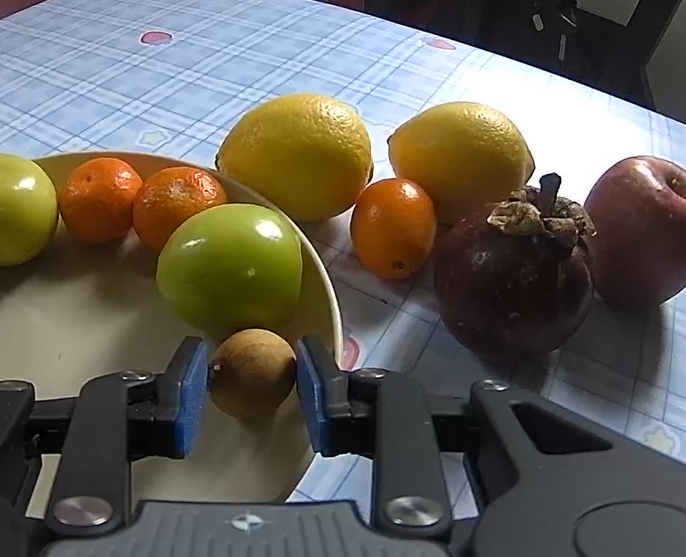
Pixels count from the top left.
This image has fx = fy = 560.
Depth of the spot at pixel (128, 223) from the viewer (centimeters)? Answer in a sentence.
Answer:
The distance from the camera to the spot at pixel (128, 223) is 20.8 cm.
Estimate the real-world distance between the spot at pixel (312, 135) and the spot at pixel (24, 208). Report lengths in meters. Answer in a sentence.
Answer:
As the crow flies, the spot at pixel (312, 135) to the spot at pixel (24, 208) is 0.114 m.
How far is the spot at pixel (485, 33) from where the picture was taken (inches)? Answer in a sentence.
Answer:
The spot at pixel (485, 33) lies at roughly 42.9 in from the camera.
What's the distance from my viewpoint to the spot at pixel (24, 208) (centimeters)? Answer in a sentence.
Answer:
The spot at pixel (24, 208) lies at roughly 18.3 cm from the camera.
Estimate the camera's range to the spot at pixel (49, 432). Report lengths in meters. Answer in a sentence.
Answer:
The distance from the camera to the spot at pixel (49, 432) is 0.079 m.
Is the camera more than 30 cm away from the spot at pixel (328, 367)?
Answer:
No
